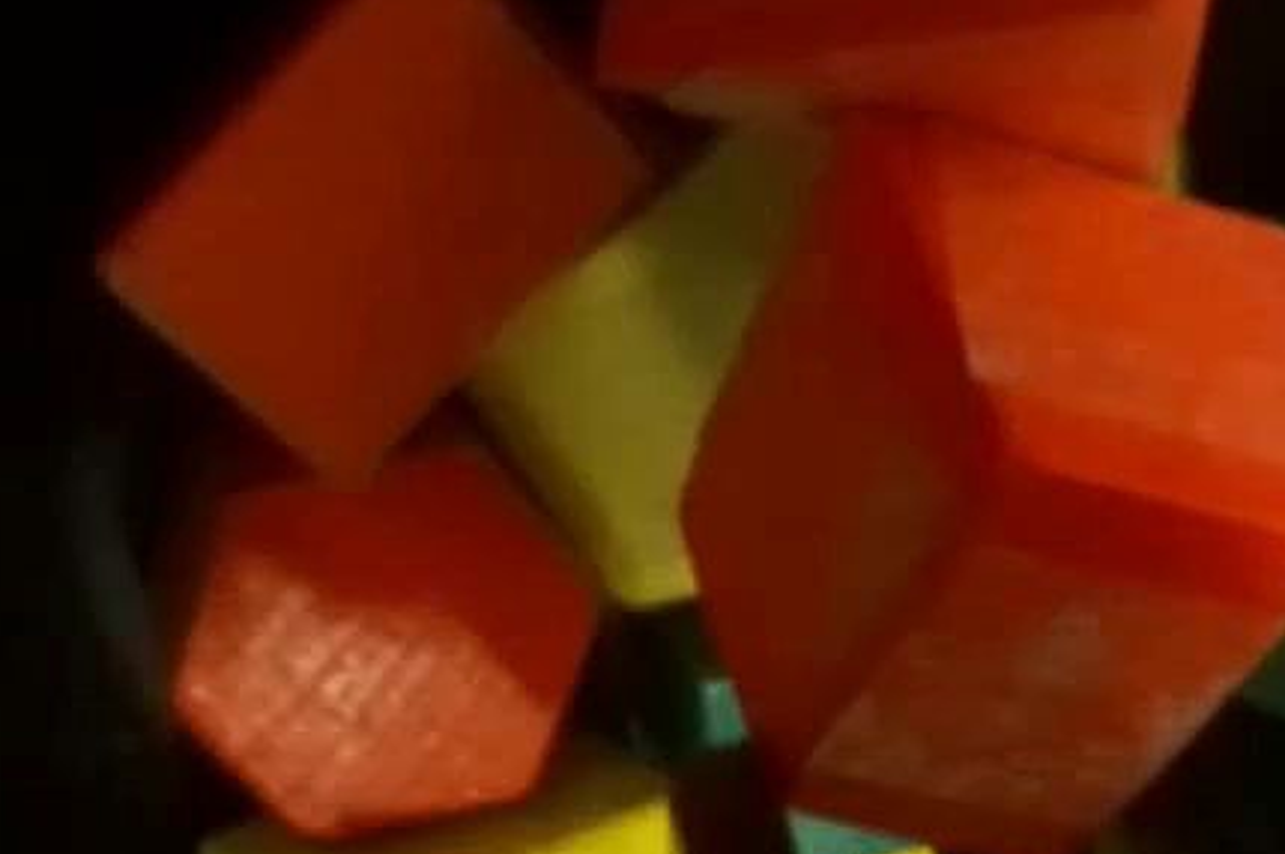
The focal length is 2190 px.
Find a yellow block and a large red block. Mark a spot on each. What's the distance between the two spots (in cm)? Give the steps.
Yellow block: at (593, 389), depth: about 18.3 cm
Large red block: at (381, 652), depth: about 19.1 cm
Difference in the image plane: about 2.8 cm
Depth difference = 19.1 - 18.3 = 0.8 cm
Distance = sqrt(difference in the image plane^2 + depth difference^2) = sqrt(2.8^2 + 0.8^2) = 2.9 cm
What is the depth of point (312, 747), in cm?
19.3
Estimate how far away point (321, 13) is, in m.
0.165
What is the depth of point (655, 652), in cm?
20.6
